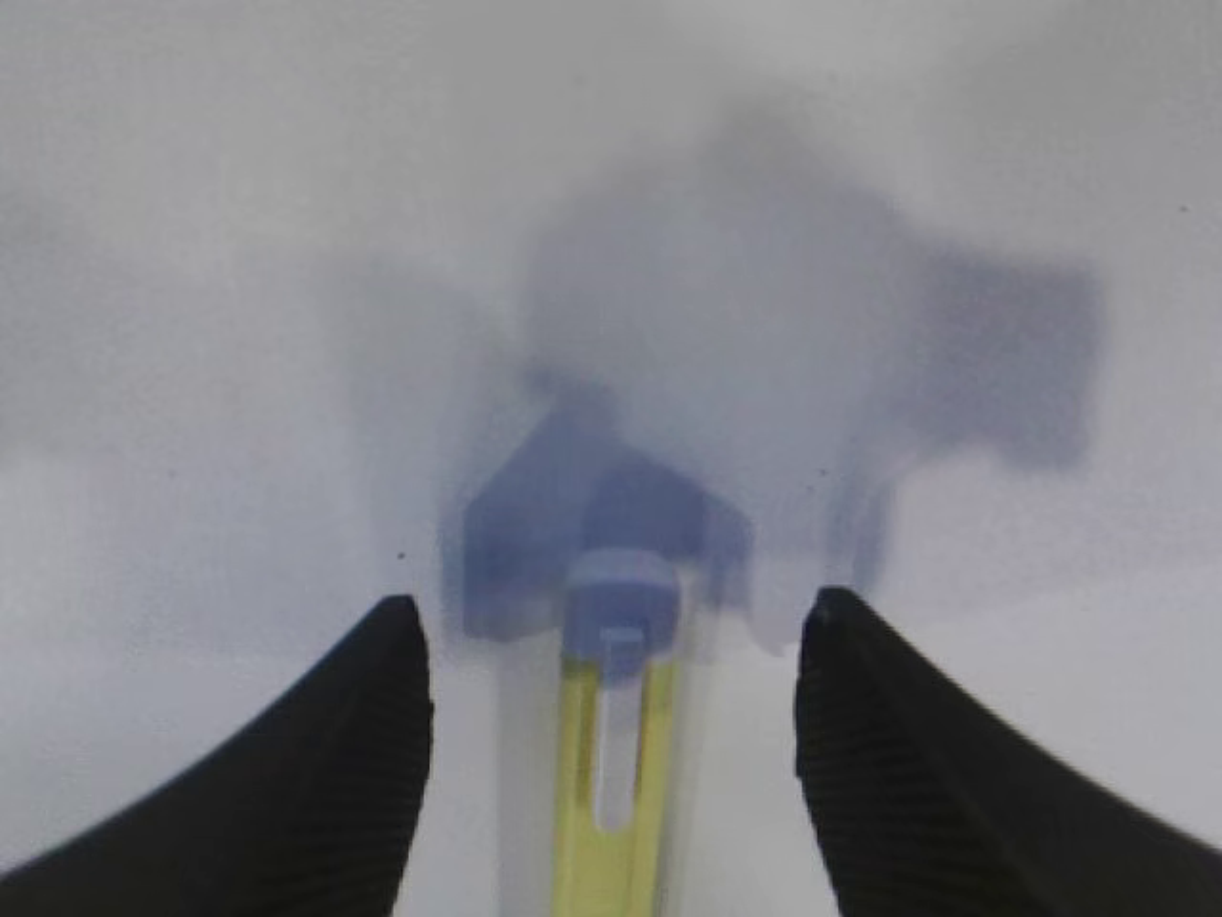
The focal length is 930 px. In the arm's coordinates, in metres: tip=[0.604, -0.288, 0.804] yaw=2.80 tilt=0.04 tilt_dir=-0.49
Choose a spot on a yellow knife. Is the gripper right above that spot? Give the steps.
Yellow knife: at (623, 784)
Going straight down, the gripper lands at: (605, 618)
Gap right in the picture ≈ 0.002 m
Gap up in the picture ≈ -0.021 m
Picture right, in the arm's axes = (cos(yaw), sin(yaw)) = (cos(2.80), sin(2.80)) = (-0.942, 0.335)
Picture up, in the arm's axes = (-sin(yaw), cos(yaw)) = (-0.335, -0.942)
Move = gap right × picture right + gap up × picture up = 0.002 × (-0.942, 0.335) + (-0.021) × (-0.335, -0.942) = (0.005, 0.020) m
New position = tip + move = (0.604, -0.288) + (0.005, 0.020) = (0.609, -0.268) m
Distance to move = √(0.005² + 0.020²) = 0.021 m
Lined up (within 0.02 m)? 0.021 ≥ 0.02, so no
